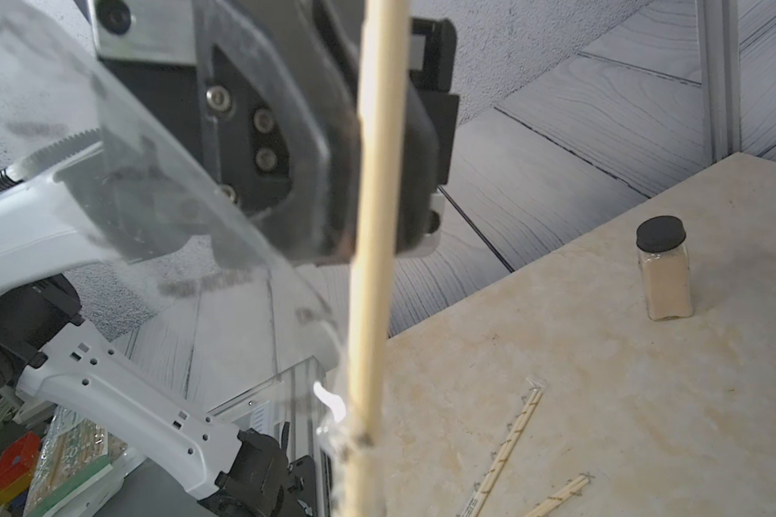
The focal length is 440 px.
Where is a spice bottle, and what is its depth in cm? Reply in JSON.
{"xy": [659, 235], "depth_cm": 44.6}
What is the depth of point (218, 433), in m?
0.432
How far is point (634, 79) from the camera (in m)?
0.604
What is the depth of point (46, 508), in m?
0.664
